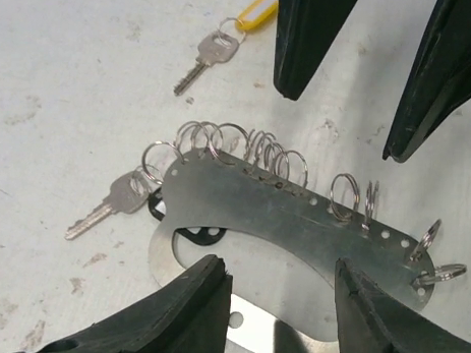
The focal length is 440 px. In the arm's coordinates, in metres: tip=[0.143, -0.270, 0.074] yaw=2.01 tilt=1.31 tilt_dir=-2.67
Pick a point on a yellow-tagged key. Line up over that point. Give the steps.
Yellow-tagged key: pixel (261, 9)
Going straight down, the gripper lands at: (299, 307)
Gap right in the image ≈ -0.025 m
Gap up in the image ≈ 0.196 m
Image right, in the arm's axes = (cos(yaw), sin(yaw)) = (cos(2.01), sin(2.01)) = (-0.425, 0.905)
Image up, in the arm's axes = (-sin(yaw), cos(yaw)) = (-0.905, -0.425)
Move = gap right × image right + gap up × image up = -0.025 × (-0.425, 0.905) + 0.196 × (-0.905, -0.425) = (-0.167, -0.106) m
Goal = tip + move = (0.143, -0.270) + (-0.167, -0.106) = (-0.024, -0.376) m
Length of the move = √((-0.167)² + (-0.106)²) = 0.198 m
Lined up before moving (within 0.02 m)? 0.198 ≥ 0.02, so no
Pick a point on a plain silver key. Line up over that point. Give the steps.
Plain silver key: pixel (126, 197)
Going straight down, the gripper lands at: (299, 307)
Gap right in the image ≈ -0.098 m
Gap up in the image ≈ 0.062 m
Image right, in the arm's axes = (cos(yaw), sin(yaw)) = (cos(2.01), sin(2.01)) = (-0.425, 0.905)
Image up, in the arm's axes = (-sin(yaw), cos(yaw)) = (-0.905, -0.425)
Move = gap right × image right + gap up × image up = -0.098 × (-0.425, 0.905) + 0.062 × (-0.905, -0.425) = (-0.014, -0.115) m
Goal = tip + move = (0.143, -0.270) + (-0.014, -0.115) = (0.129, -0.385) m
Length of the move = √((-0.014)² + (-0.115)²) = 0.116 m
Lined up before moving (within 0.02 m)? 0.116 ≥ 0.02, so no
